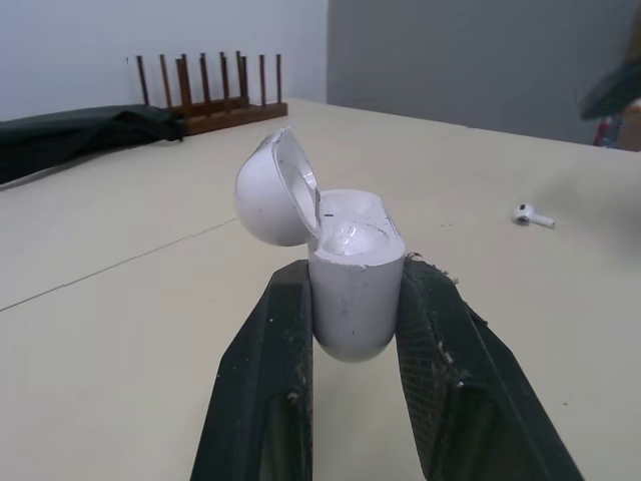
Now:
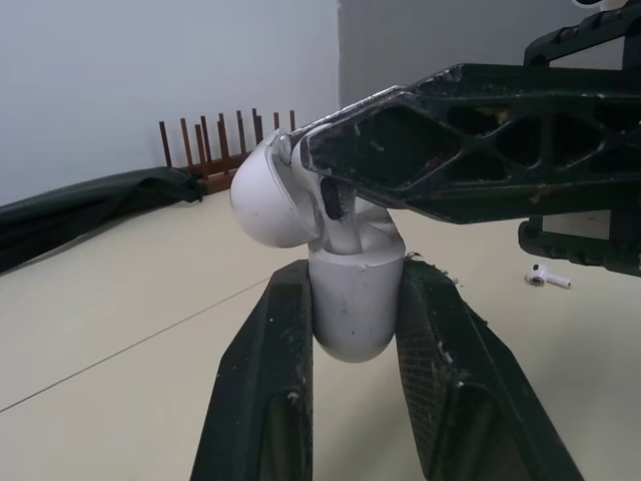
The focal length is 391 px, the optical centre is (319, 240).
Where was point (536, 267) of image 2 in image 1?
[522, 206]
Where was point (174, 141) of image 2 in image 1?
[152, 79]
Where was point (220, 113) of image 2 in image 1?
[202, 53]
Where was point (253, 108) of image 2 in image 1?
[237, 51]
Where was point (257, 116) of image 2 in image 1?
[242, 58]
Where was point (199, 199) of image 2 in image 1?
[180, 139]
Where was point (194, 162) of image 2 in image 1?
[174, 104]
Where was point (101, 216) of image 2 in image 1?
[73, 150]
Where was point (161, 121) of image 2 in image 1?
[138, 56]
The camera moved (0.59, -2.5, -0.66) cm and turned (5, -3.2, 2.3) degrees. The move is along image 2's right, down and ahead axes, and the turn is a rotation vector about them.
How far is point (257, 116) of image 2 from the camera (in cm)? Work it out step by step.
In image 1: (242, 58)
Lens distortion: small
Corrected for the turn = (242, 58) rotated by (-5, 3.2, -2.3) degrees = (261, 102)
Shift in y = 102 - 116 = -14 px
Pixels from centre = 102 - 240 = -138 px
Depth = (focal length * move down - pixels from centre * move ahead) / shift = (391 * (-2.5) - (-138) * (-0.66)) / (-14) = (-977.5 - 91.08) / (-14) = -1068.58 / (-14) = 76.3 cm
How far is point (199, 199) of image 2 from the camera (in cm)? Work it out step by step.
In image 1: (180, 139)
Lens distortion: small
Corrected for the turn = (180, 139) rotated by (-5, 3.2, -2.3) degrees = (203, 181)
Shift in y = 181 - 199 = -18 px
Pixels from centre = 181 - 240 = -59 px
Depth = (focal length * move down - pixels from centre * move ahead) / shift = (391 * (-2.5) - (-59) * (-0.66)) / (-18) = (-977.5 - 38.94) / (-18) = -1016.44 / (-18) = 56.5 cm
